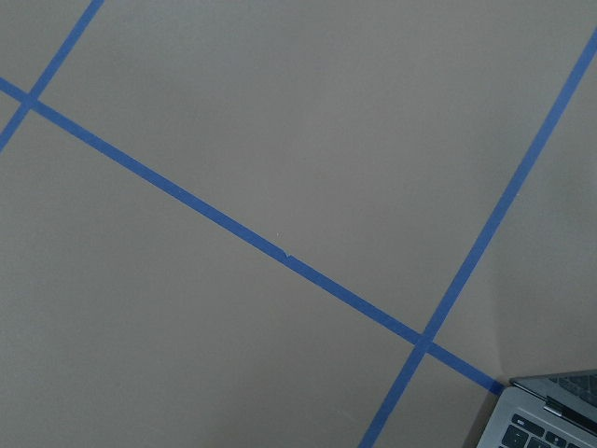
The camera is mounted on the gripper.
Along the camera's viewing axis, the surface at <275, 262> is 14.4in out.
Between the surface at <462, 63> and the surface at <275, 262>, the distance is 9.4in.
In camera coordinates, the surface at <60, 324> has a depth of 14.4in.
